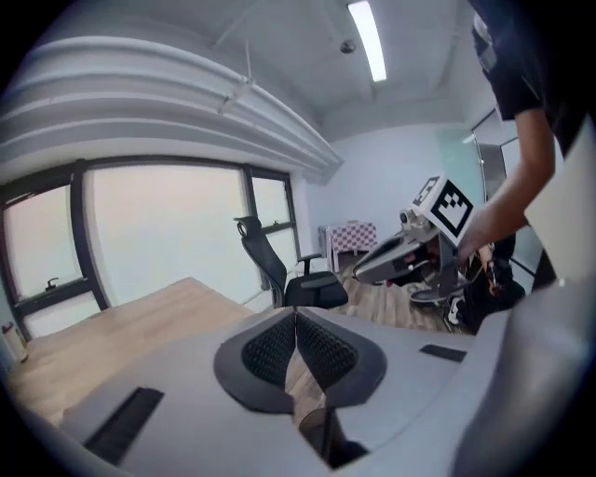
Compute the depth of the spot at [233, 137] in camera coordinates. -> approx. 1124mm
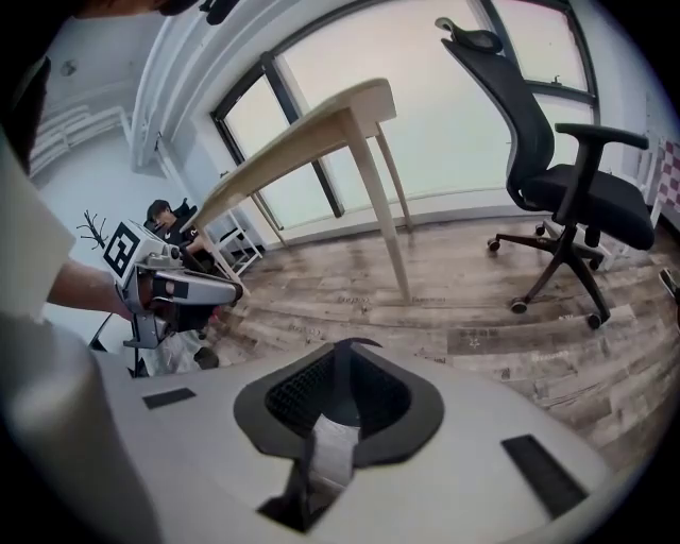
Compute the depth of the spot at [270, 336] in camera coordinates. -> approx. 805mm
